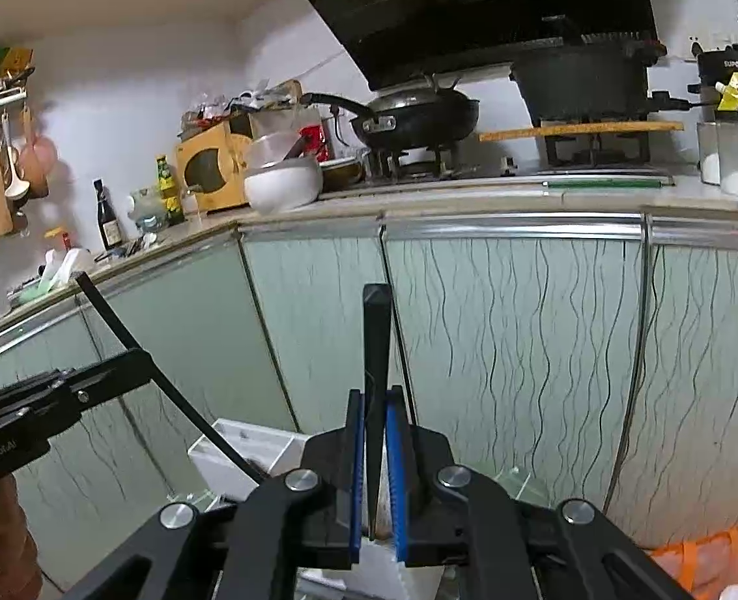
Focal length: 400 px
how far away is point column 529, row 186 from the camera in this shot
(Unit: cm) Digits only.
56.5
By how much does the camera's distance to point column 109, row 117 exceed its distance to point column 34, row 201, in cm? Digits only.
17.7
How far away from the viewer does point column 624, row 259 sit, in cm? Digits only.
46.7
